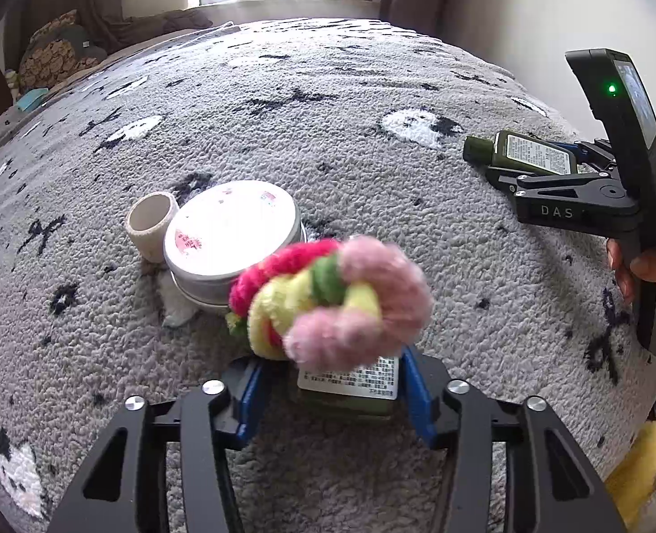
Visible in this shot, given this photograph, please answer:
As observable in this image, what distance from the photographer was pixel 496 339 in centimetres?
11.8

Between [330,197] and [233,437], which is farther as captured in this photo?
[330,197]

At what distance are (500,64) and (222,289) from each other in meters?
1.693

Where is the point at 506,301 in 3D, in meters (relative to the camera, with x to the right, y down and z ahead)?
(0.099, 0.020, 0.130)

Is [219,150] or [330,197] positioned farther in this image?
[219,150]

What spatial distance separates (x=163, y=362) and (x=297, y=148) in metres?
0.169

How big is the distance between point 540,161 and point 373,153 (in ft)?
0.459

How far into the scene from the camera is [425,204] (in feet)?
0.561

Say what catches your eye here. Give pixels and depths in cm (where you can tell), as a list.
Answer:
- cardboard tape roll (152, 225)
- crumpled tissue (179, 308): 12.0 cm
- round metal tin (232, 241): 11.2 cm
- small green bottle (350, 387): 8.9 cm
- grey blanket (337, 155): 19.2 cm

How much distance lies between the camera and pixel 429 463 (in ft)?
0.282

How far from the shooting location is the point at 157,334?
11.2cm

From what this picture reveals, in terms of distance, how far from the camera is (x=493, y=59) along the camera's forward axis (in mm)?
992

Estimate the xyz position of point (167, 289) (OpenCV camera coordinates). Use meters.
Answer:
(-0.083, 0.012, 0.126)

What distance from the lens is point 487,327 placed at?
0.399ft

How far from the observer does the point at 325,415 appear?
9.7 cm

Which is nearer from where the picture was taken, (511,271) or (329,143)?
(511,271)

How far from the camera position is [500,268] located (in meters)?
0.143

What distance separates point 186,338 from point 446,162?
219 millimetres
